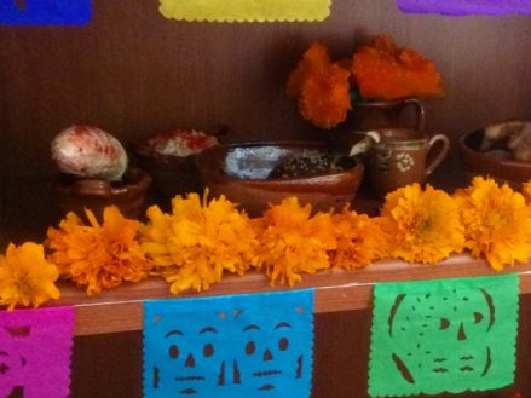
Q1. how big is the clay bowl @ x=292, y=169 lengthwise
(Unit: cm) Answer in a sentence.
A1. The overall length of the clay bowl @ x=292, y=169 works out to 14.8 centimeters.

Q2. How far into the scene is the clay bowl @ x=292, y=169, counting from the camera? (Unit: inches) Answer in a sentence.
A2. The camera sees the clay bowl @ x=292, y=169 at a depth of 52.3 inches.

